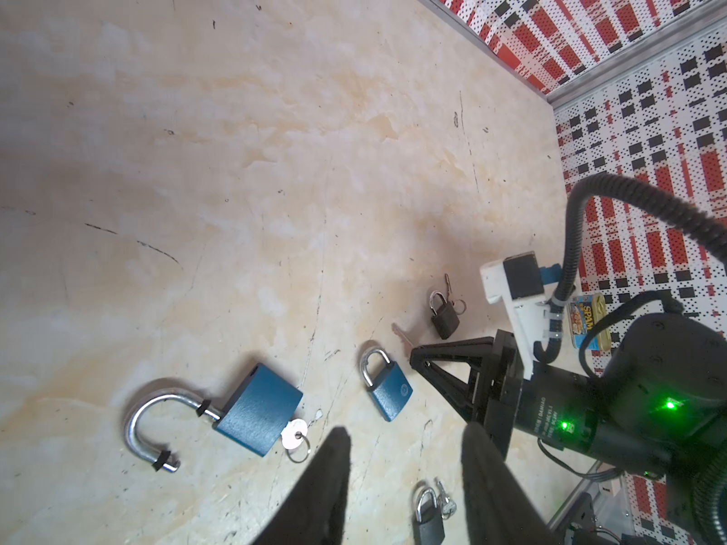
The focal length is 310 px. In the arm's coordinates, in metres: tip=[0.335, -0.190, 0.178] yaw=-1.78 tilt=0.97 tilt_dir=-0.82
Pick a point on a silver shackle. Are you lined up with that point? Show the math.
Silver shackle: at (161, 458)
Where the gripper would land if it went straight down: (255, 402)
Error right in the image ≈ -0.046 m
Error up in the image ≈ -0.025 m
Image right, in the arm's axes = (cos(yaw), sin(yaw)) = (cos(-1.78), sin(-1.78)) = (-0.208, -0.978)
Image up, in the arm's axes = (-sin(yaw), cos(yaw)) = (0.978, -0.208)
Move = error right × image right + error up × image up = -0.046 × (-0.208, -0.978) + (-0.025) × (0.978, -0.208) = (-0.015, 0.050) m
New position = tip + move = (0.335, -0.190) + (-0.015, 0.050) = (0.320, -0.140) m
Distance to move = √((-0.015)² + 0.050²) = 0.052 m
Lined up (within 0.02 m)? 0.052 ≥ 0.02, so no
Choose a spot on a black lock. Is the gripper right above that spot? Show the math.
Black lock: at (446, 320)
Where the gripper would land if it went straight down: (255, 402)
Error right in the image ≈ 0.196 m
Error up in the image ≈ 0.066 m
Image right, in the arm's axes = (cos(yaw), sin(yaw)) = (cos(-1.78), sin(-1.78)) = (-0.208, -0.978)
Image up, in the arm's axes = (-sin(yaw), cos(yaw)) = (0.978, -0.208)
Move = error right × image right + error up × image up = 0.196 × (-0.208, -0.978) + 0.066 × (0.978, -0.208) = (0.024, -0.205) m
New position = tip + move = (0.335, -0.190) + (0.024, -0.205) = (0.359, -0.395) m
Distance to move = √(0.024² + (-0.205)²) = 0.206 m
Lined up (within 0.02 m)? 0.206 ≥ 0.02, so no
